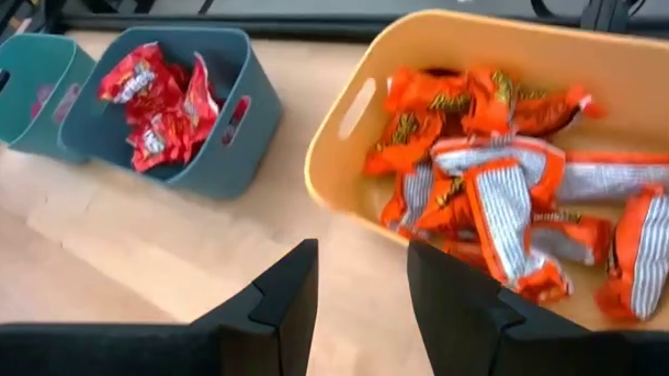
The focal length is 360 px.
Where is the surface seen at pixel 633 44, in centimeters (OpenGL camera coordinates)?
(14.6, 7.0, -17.2)

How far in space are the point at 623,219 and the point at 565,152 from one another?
51 millimetres

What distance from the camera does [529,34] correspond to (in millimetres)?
198

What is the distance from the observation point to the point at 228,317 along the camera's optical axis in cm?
6.0

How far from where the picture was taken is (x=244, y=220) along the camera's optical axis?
32.4cm

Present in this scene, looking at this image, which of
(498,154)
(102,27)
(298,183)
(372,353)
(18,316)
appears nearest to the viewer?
(498,154)

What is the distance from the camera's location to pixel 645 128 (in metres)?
0.20

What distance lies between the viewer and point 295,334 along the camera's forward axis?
0.07 m

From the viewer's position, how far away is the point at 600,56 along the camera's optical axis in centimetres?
18.6

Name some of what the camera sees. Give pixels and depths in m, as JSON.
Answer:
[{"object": "yellow bin", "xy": [353, 123], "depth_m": 0.249}]

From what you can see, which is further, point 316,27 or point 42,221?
point 42,221

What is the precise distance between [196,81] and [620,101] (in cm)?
32.2

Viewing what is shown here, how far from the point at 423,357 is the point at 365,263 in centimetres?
7.4

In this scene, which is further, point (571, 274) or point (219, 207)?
point (219, 207)

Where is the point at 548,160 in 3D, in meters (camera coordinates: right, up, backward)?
(0.124, 0.016, -0.204)

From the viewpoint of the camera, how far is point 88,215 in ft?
1.35

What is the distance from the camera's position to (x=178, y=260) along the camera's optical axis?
13.24 inches

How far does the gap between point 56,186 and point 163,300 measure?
0.27m
